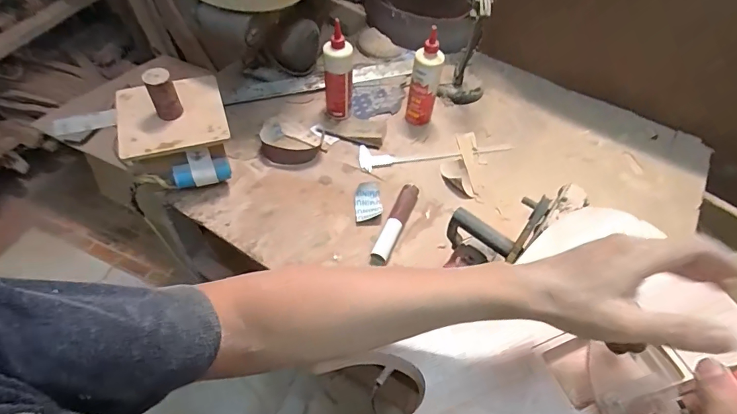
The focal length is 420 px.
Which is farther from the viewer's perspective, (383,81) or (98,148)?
(98,148)

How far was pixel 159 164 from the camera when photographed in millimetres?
829

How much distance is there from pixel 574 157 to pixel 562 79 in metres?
0.266

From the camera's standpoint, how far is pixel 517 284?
323 mm

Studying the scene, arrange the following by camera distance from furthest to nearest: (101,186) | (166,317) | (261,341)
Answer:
(101,186)
(261,341)
(166,317)

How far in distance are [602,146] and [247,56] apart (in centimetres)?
88.4

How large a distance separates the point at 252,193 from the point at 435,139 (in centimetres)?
45.8

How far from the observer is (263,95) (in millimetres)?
1056

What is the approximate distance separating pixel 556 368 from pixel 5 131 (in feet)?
5.970

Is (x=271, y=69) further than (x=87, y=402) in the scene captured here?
Yes

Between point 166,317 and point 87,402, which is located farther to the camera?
point 166,317

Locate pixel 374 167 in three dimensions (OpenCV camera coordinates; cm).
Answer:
(1.5, -9.1, 96.1)

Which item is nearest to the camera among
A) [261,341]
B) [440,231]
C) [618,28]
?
[261,341]

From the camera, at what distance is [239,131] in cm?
100.8

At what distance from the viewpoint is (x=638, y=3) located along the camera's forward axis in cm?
88.8

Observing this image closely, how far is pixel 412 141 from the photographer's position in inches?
40.55

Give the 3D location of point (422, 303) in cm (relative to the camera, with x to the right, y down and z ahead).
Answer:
(4.2, 7.6, 32.7)

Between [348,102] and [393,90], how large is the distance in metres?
0.150

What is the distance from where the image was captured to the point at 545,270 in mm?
329

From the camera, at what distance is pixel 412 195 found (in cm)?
89.2

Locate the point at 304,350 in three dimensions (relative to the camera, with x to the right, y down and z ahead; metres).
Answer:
(-0.051, 0.114, 0.332)

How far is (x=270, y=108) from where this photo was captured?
1.043 m

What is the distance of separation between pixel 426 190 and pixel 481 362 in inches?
22.17
